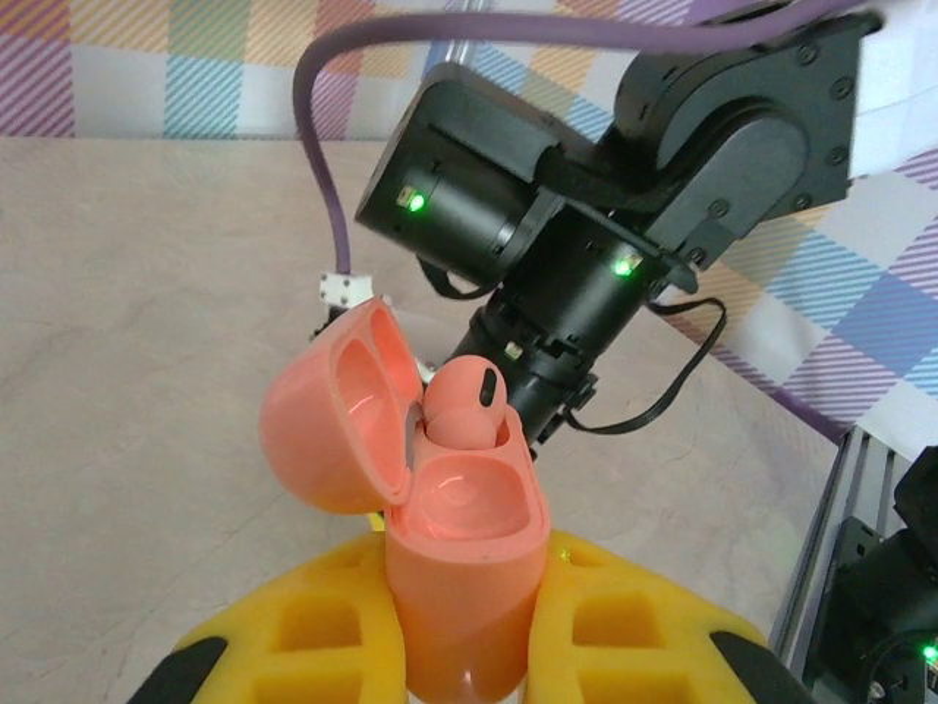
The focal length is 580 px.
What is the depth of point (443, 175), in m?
0.203
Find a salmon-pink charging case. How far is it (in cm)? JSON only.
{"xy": [343, 439], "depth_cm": 6.2}
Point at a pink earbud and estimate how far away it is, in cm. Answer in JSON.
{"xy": [466, 396], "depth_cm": 9.8}
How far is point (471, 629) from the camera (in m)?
0.068
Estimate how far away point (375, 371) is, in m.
0.086
